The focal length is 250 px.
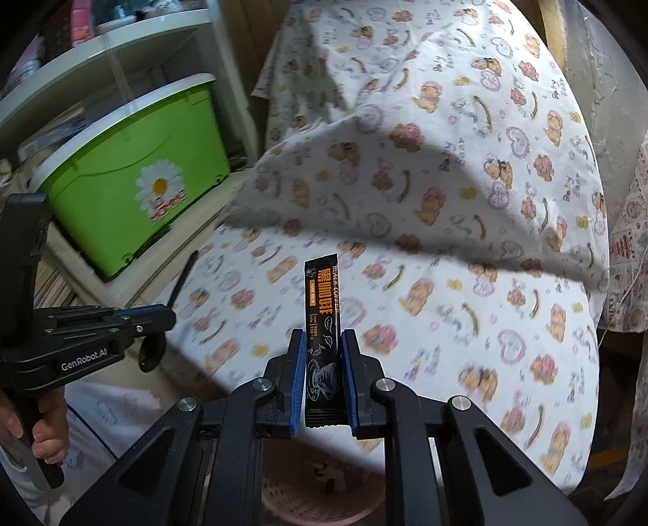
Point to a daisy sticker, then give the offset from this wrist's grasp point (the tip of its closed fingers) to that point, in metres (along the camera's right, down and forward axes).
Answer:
(160, 186), offset (-0.328, -0.209, 0.268)

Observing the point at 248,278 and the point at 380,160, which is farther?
the point at 248,278

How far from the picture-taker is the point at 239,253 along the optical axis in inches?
14.11

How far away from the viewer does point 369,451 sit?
150 mm

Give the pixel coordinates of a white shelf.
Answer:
(121, 44)

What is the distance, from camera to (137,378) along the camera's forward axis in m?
0.37

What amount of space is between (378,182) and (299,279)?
5.64 inches

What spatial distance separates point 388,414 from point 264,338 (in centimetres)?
19.7

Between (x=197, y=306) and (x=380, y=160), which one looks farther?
(x=197, y=306)

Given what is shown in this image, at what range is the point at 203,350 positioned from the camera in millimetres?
245

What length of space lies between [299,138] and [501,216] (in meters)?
0.24

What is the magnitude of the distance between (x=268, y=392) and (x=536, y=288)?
0.29 metres

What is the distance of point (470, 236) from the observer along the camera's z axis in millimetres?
245

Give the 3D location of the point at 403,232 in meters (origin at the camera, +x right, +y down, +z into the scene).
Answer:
(0.096, -0.048, 0.285)

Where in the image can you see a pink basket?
(319, 502)

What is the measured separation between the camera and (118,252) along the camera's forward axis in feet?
1.18

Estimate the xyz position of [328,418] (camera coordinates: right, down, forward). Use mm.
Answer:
(2, 64, 95)

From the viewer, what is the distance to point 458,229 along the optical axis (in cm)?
24.6

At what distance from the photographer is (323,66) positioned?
0.928ft

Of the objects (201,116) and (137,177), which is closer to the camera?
(137,177)

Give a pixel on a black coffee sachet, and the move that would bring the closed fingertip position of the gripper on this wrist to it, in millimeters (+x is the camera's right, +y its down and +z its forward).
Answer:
[321, 319], offset (-2, -13, -6)
